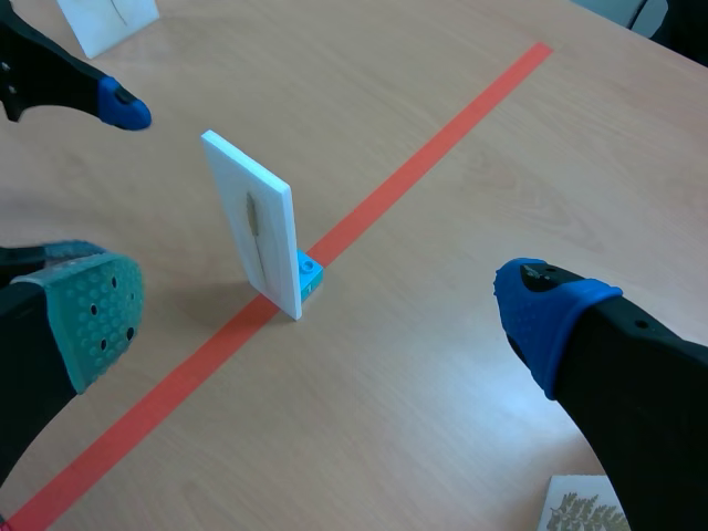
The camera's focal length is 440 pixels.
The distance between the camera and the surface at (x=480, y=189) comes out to 0.373 meters.
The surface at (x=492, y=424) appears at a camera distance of 0.287 meters.
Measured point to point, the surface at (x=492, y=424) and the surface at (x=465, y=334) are 0.063 meters apart.
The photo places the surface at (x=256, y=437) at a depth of 0.276 meters.
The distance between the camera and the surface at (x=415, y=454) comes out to 0.277 meters.
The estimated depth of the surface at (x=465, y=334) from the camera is 0.314 meters.
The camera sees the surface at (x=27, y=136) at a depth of 0.376 meters.
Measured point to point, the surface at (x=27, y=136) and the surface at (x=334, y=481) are 0.388 meters apart.
